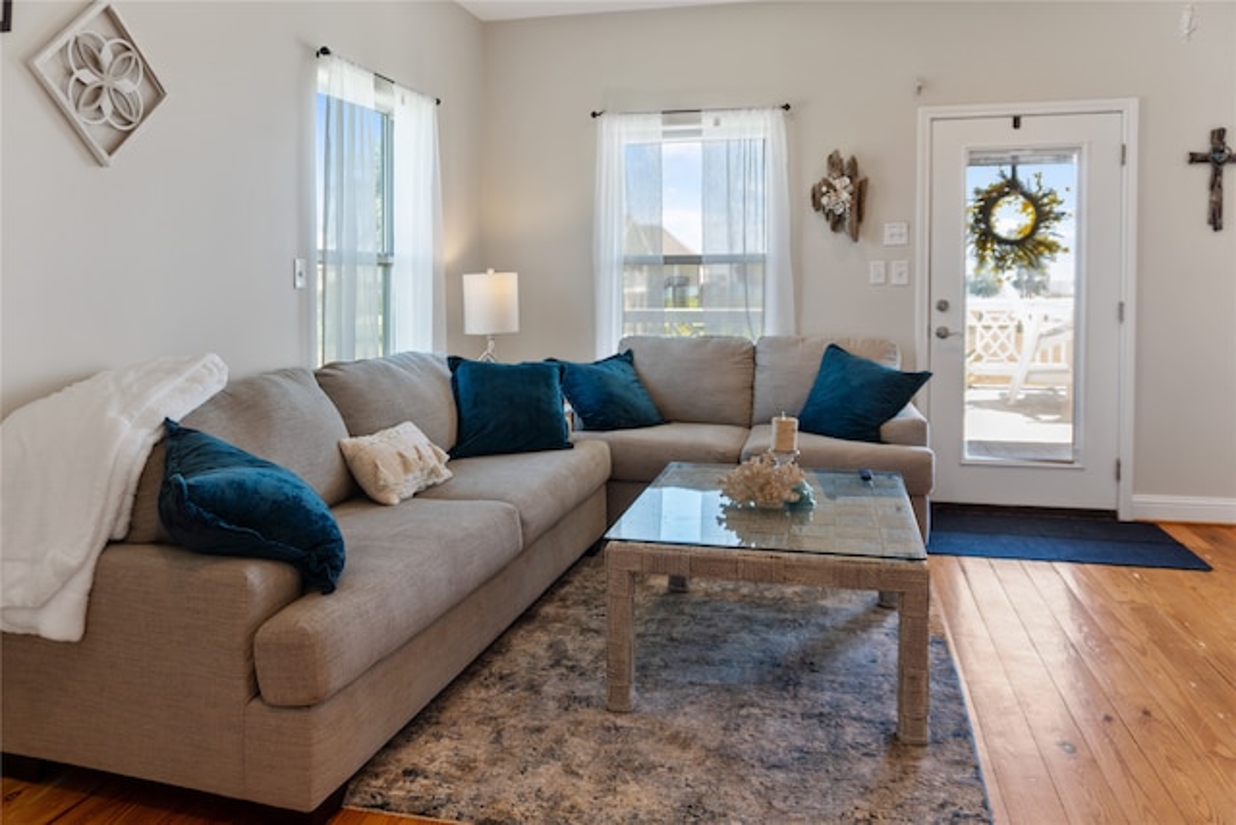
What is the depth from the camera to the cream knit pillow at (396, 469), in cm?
288.5
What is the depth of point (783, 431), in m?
2.85
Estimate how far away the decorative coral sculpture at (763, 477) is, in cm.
268.4
